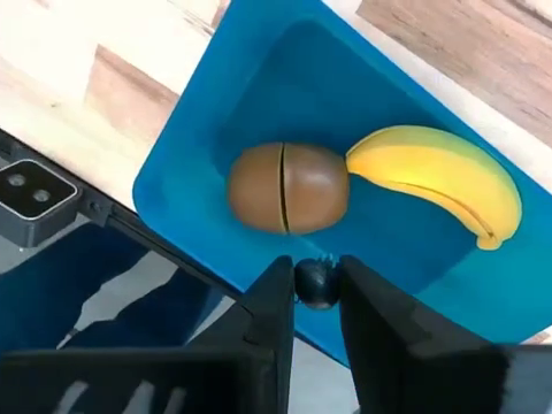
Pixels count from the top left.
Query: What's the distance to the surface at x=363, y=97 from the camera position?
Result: 199 mm
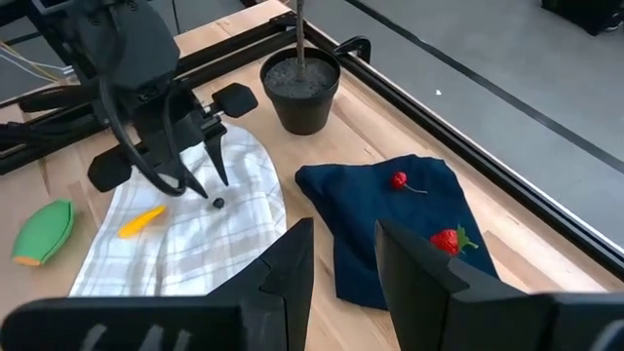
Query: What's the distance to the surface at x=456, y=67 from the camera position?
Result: 1937 mm
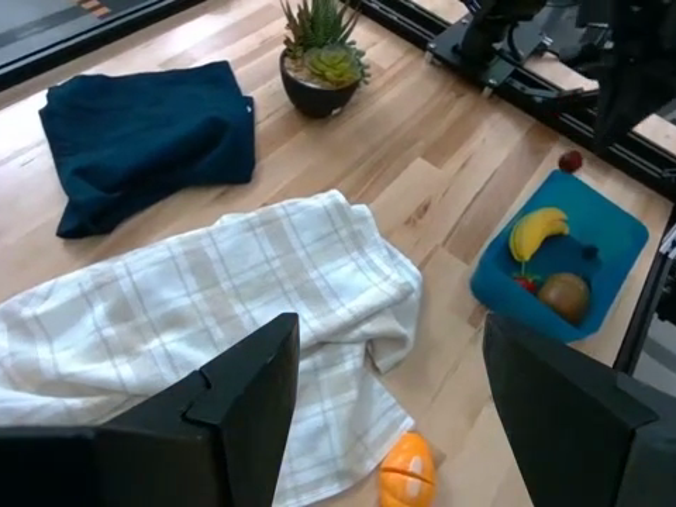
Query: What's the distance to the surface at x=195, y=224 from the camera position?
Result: 486 mm
